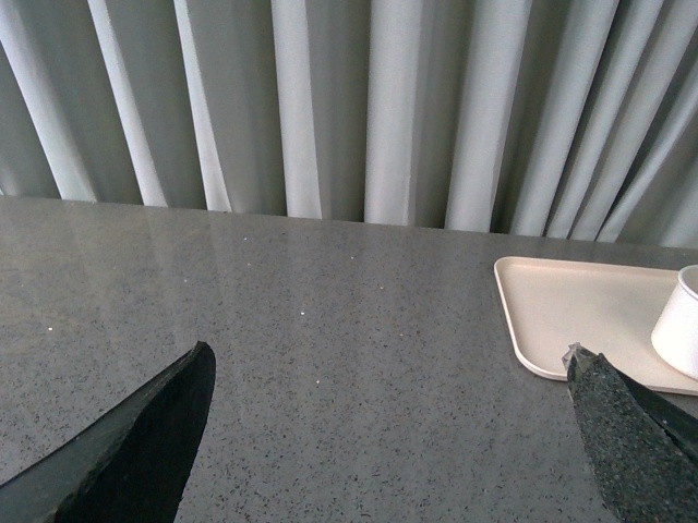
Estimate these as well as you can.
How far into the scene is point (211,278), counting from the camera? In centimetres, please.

about 56.6 centimetres

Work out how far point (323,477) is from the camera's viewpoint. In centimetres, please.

about 33.2 centimetres

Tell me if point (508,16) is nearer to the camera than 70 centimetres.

yes

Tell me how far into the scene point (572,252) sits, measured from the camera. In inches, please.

about 25.1 inches

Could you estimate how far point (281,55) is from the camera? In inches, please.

about 22.4 inches

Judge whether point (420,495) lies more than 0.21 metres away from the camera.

yes

